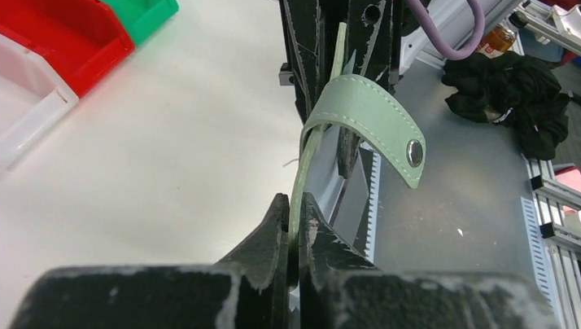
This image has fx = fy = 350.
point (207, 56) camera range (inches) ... 24
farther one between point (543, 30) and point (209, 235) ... point (543, 30)
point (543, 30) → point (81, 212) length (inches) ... 57
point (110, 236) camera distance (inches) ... 17
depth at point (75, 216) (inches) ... 17
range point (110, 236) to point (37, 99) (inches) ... 8
